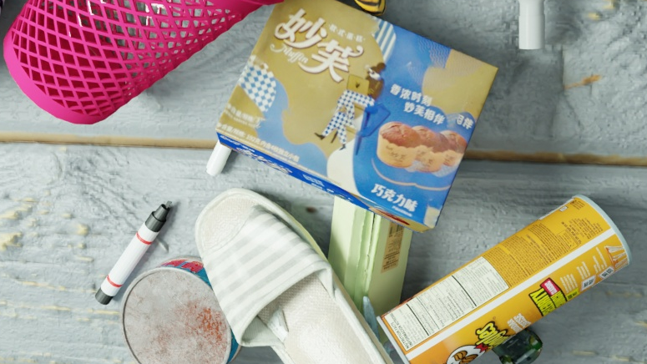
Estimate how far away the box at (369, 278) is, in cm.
75.2
